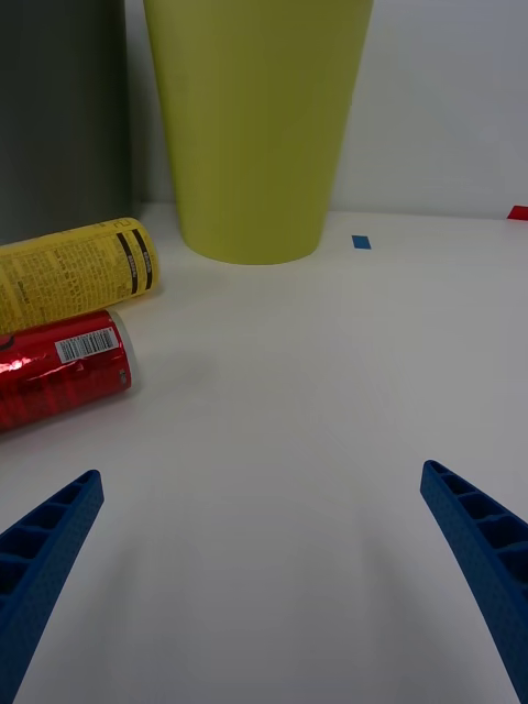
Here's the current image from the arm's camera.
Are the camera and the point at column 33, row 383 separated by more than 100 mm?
yes

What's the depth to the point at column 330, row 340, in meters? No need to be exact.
Roughly 0.33 m.

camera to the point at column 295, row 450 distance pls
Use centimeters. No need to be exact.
That's 25 cm.

